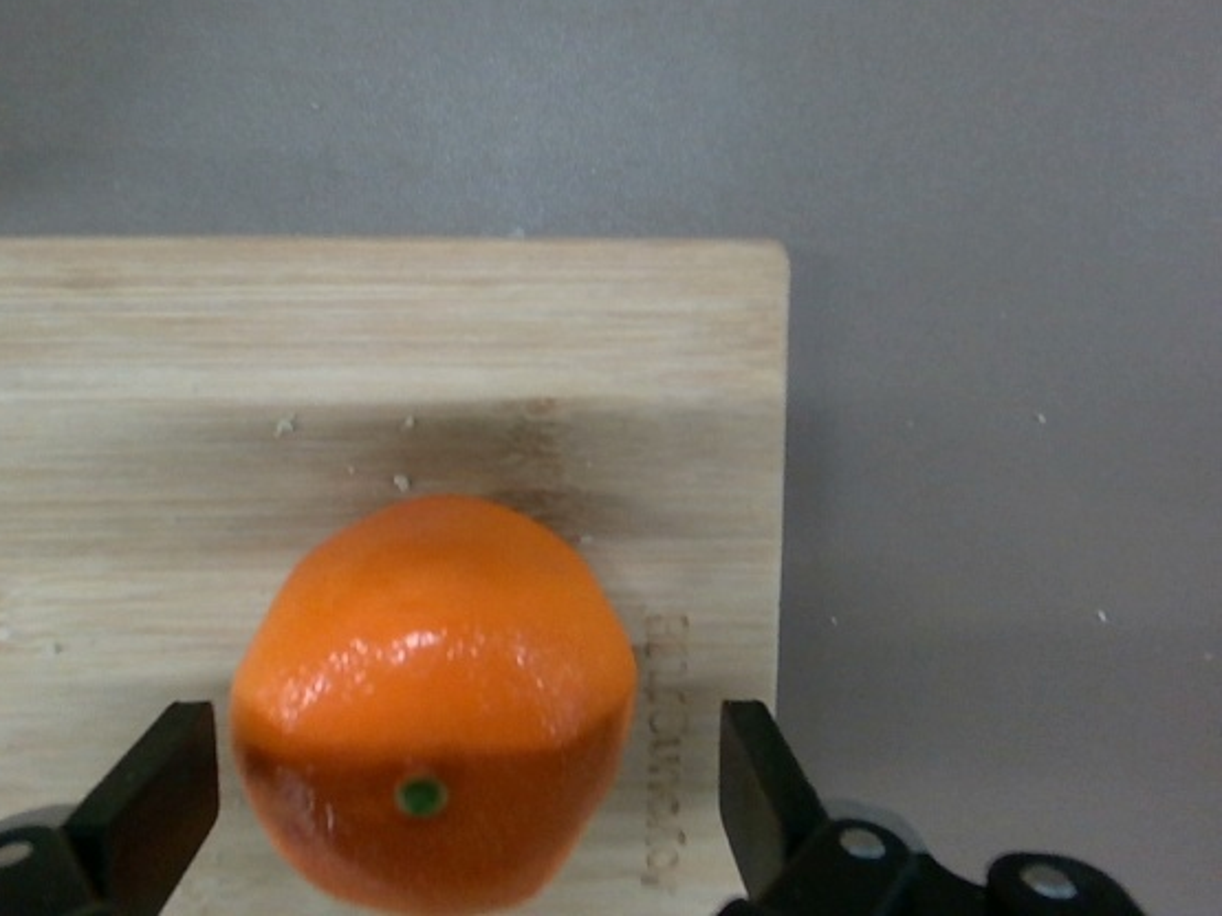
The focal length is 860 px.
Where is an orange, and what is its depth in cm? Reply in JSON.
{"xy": [434, 696], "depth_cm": 13.6}
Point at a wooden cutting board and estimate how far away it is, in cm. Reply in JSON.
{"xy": [80, 432], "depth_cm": 18.4}
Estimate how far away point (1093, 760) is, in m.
0.218
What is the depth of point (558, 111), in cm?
19.6
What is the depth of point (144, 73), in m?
0.191
